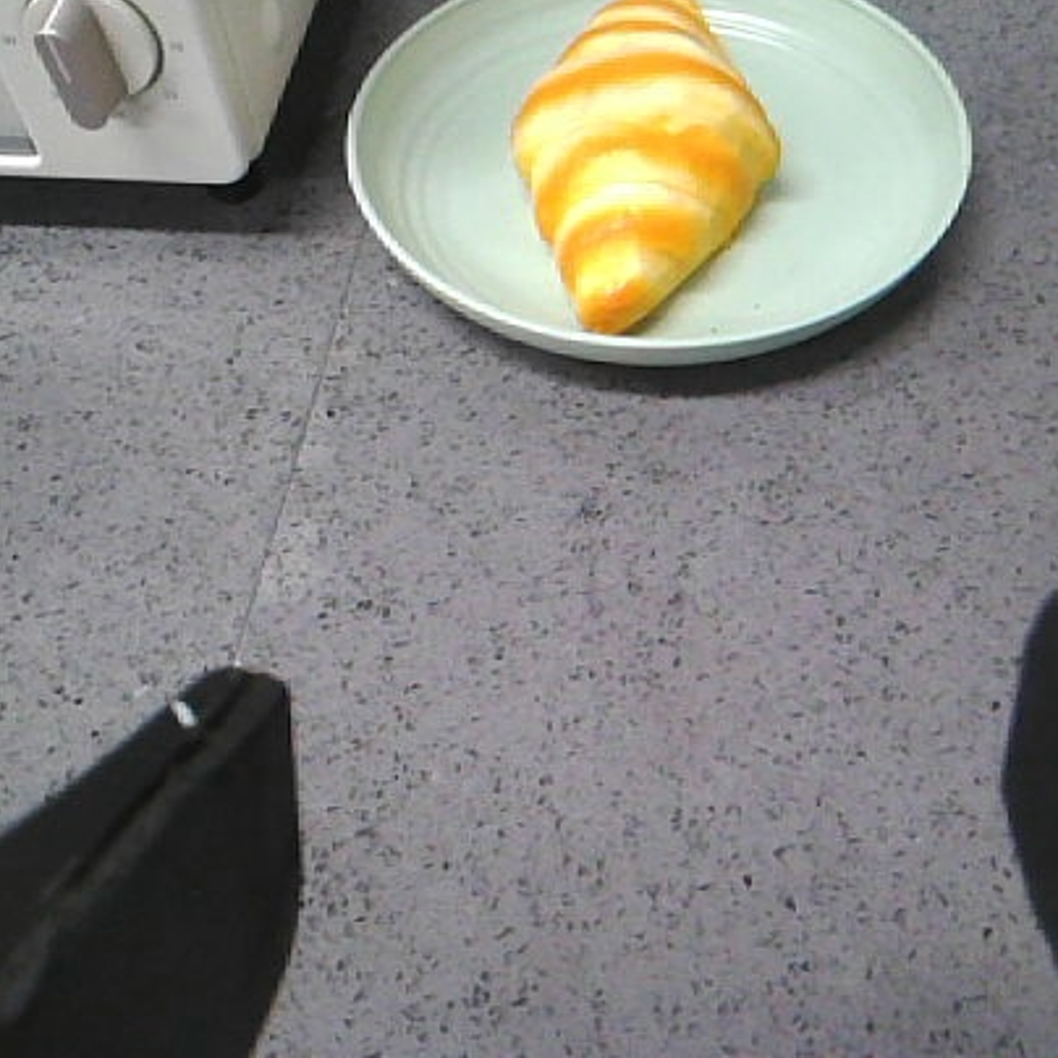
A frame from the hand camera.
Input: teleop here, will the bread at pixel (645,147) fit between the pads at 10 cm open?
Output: Yes
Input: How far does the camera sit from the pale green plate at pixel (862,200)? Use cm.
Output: 41.8 cm
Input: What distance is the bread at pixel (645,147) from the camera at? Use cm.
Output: 37.7 cm
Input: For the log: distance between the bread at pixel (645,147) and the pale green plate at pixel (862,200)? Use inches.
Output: 3.2 in
